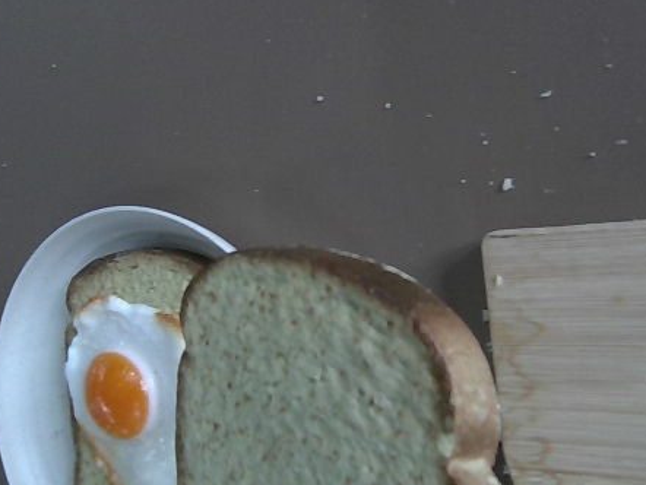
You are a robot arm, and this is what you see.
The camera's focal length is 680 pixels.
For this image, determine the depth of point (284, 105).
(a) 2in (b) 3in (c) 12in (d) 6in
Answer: (c) 12in
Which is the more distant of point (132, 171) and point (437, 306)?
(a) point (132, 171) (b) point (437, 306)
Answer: (a) point (132, 171)
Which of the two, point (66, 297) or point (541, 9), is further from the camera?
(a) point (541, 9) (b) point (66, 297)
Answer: (b) point (66, 297)
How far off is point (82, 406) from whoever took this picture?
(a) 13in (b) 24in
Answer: (a) 13in
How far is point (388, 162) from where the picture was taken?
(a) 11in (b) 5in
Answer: (a) 11in
